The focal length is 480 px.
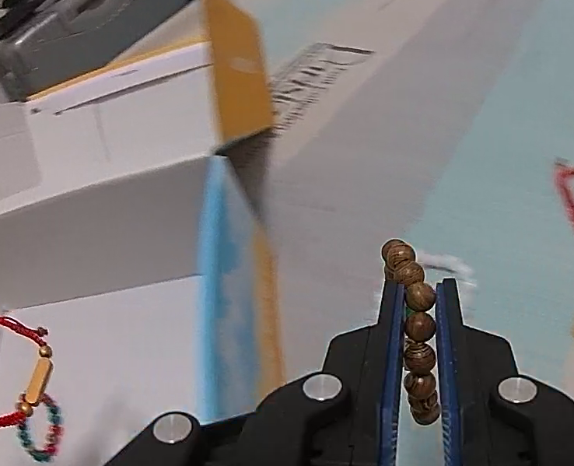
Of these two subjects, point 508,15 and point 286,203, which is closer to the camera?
point 286,203

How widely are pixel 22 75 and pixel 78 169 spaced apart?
380 mm

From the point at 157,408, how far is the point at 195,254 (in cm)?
13.0

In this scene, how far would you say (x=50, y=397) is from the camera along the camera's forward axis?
0.388m

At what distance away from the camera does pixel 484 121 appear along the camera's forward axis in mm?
445

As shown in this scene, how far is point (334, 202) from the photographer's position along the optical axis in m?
0.429

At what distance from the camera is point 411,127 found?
0.470 metres

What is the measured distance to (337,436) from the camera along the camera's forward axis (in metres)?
0.072

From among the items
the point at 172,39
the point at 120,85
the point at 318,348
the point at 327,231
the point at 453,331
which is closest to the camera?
the point at 453,331

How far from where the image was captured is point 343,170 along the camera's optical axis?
17.81 inches

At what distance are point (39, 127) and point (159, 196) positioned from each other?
0.352 meters

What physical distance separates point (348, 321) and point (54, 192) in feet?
0.820

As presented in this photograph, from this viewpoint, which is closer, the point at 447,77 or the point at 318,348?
the point at 318,348

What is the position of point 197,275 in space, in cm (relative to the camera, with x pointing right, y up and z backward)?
(-8.0, -3.7, -42.0)

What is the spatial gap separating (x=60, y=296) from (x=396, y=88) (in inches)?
17.08

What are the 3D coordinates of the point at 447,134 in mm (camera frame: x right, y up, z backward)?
(157, 97, -446)

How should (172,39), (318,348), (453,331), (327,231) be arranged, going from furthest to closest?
(172,39) → (327,231) → (318,348) → (453,331)

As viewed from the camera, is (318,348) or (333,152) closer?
(318,348)

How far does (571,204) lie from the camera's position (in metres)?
0.345

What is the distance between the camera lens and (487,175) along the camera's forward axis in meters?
0.395

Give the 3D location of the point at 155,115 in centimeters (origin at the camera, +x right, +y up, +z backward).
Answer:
(-16.3, 13.4, -55.4)

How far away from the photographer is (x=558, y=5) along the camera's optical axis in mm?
562

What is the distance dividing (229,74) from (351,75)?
251 mm
